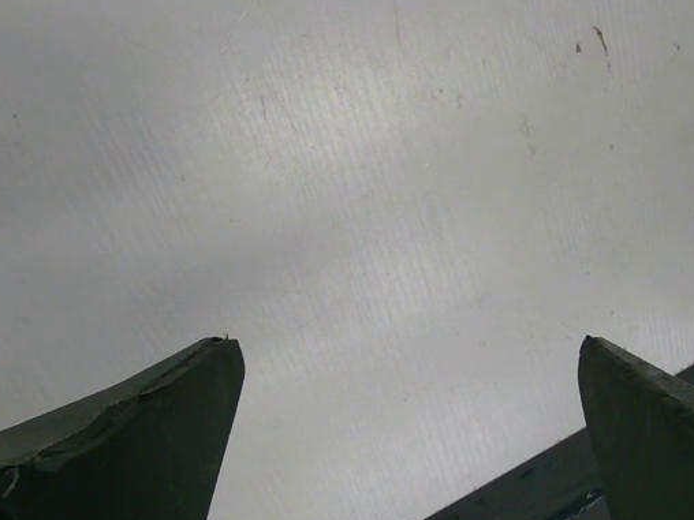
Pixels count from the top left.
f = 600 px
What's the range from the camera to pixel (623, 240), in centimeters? 35.1 centimeters.
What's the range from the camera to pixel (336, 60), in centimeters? 28.2 centimeters.
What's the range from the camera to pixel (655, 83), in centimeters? 33.1 centimeters.
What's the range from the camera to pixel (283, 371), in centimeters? 31.1 centimeters.
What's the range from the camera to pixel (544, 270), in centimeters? 34.1 centimeters.
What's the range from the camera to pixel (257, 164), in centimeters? 28.3 centimeters.
